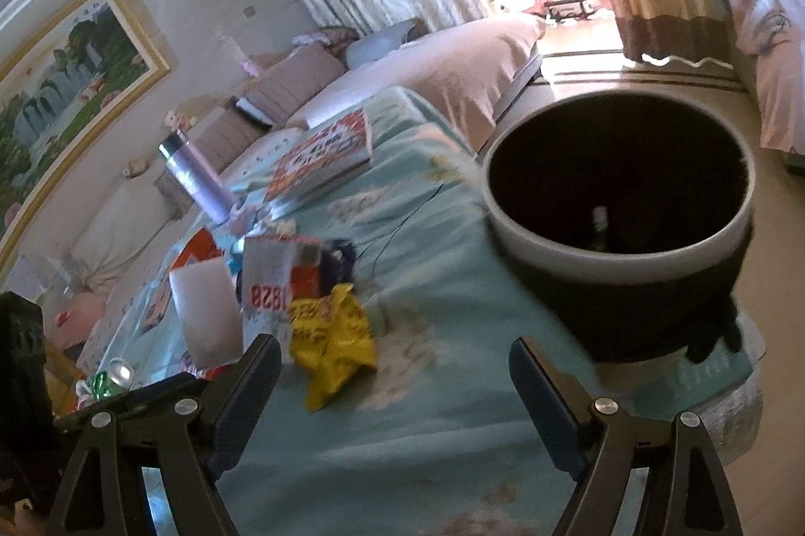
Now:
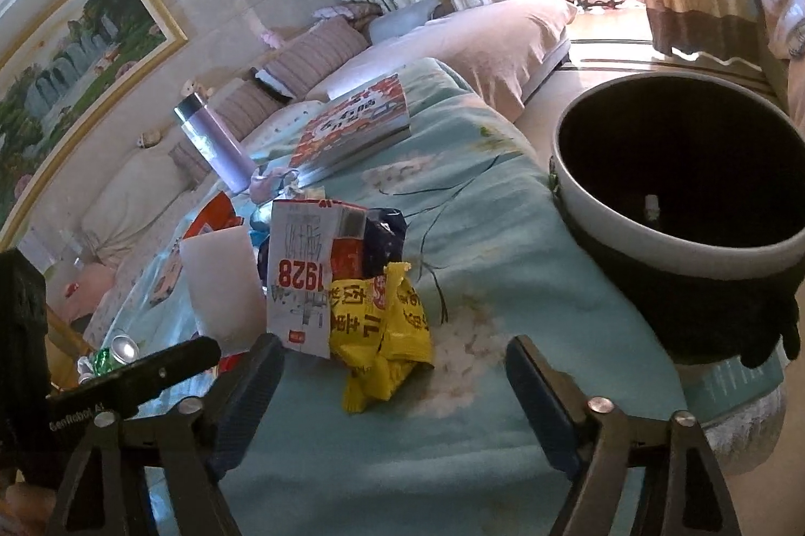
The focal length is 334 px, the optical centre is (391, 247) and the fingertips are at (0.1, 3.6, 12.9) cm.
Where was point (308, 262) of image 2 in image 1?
[274, 287]
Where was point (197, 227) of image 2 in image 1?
[183, 258]
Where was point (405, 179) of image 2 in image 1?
[364, 209]
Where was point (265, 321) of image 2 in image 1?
[241, 337]
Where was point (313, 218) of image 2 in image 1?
[276, 250]
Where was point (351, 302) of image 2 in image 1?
[305, 317]
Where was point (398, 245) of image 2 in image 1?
[348, 269]
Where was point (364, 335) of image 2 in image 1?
[314, 343]
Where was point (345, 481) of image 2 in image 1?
[305, 465]
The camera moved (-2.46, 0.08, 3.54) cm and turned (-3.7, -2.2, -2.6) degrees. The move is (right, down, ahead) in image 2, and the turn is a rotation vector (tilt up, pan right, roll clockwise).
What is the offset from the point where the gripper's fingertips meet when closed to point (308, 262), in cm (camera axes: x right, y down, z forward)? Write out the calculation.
In image 1: (274, 287)
Lens distortion: too large to triangulate
Estimated depth: about 17.6 cm
Right of the camera = (x - centre x) * depth / focal length = (308 - 391) * 17.6 / 334 = -4.4 cm
Down from the camera = (y - centre y) * depth / focal length = (262 - 247) * 17.6 / 334 = 0.8 cm
From the fingertips = (right, down, depth) - fingertips = (-4.4, 0.8, 17.6) - (0.1, 3.6, 12.9) = (-4.5, -2.8, 4.7) cm
Would closing now pinch that exact spot? no
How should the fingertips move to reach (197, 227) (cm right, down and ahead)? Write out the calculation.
In image 1: (183, 258)
Lens distortion: too large to triangulate
Estimated depth: about 25.2 cm
Right of the camera: about -16.7 cm
Down from the camera: about -1.7 cm
From the fingertips = (right, down, depth) - fingertips = (-16.7, -1.7, 25.2) - (0.1, 3.6, 12.9) = (-16.8, -5.3, 12.3) cm
Would closing now pinch that exact spot? no
